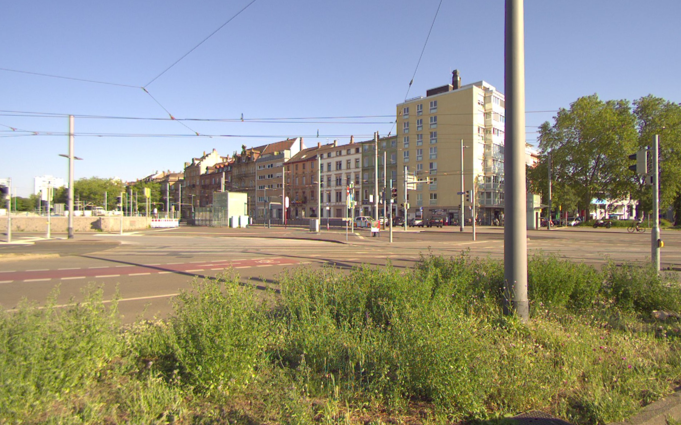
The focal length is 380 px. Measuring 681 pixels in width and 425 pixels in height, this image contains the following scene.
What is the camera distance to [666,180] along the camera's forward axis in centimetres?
5509

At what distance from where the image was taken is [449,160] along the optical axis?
66.3 metres

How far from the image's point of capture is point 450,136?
2603 inches

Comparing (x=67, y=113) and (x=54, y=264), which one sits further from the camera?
(x=67, y=113)

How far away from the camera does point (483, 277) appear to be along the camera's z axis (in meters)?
6.10

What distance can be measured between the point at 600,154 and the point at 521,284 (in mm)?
70829

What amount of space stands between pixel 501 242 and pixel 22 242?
23495 millimetres

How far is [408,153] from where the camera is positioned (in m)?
72.3

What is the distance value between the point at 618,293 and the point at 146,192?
4475 cm

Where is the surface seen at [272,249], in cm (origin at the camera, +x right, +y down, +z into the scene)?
(-291, 152, 1614)

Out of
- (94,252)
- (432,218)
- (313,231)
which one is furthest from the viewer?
(432,218)

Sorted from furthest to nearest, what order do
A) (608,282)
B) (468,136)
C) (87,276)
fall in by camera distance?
(468,136)
(87,276)
(608,282)

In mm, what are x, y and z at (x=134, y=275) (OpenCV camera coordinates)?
(-5018, 1469, 9099)

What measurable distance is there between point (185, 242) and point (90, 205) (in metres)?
43.5

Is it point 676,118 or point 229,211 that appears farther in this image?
point 676,118

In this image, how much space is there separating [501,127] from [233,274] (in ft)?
22.7

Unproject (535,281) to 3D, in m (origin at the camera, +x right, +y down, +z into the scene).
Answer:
(3.23, 1.10, 6.27)

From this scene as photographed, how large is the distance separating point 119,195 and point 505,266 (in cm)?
3451

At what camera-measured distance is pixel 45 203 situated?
23.6 meters

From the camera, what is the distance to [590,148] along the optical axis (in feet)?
190

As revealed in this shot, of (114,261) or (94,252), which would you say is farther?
(94,252)

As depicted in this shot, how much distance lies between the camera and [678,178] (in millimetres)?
58045

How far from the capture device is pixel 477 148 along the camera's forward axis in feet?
216
